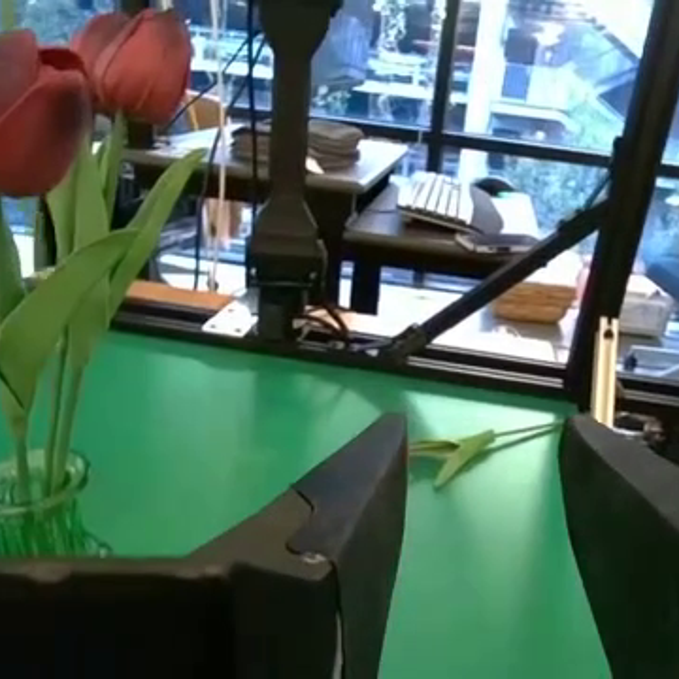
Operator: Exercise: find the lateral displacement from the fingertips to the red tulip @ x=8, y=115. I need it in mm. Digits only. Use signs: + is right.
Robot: -125
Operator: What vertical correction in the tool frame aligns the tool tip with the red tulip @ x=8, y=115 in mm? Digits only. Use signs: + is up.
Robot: 58
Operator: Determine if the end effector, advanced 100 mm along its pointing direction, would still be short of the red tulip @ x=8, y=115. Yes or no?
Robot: No.
